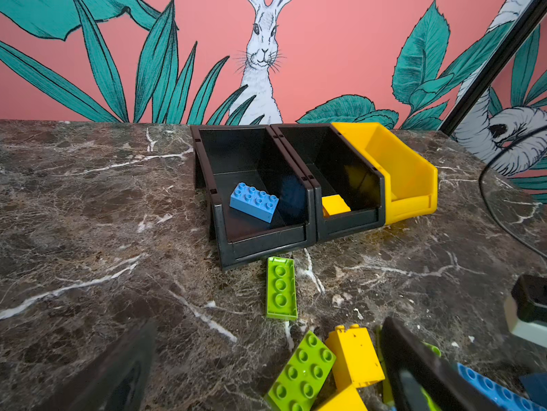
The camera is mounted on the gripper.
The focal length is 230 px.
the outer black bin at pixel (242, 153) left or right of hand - left
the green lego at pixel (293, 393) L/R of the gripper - right
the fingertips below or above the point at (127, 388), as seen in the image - above
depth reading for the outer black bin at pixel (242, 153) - 36.8 centimeters
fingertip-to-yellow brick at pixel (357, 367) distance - 15.6 centimeters
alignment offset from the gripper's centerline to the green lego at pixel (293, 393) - 2.4 centimeters right and 12.8 centimeters down
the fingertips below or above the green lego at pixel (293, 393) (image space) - above
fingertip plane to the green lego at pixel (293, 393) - 3.9 centimeters
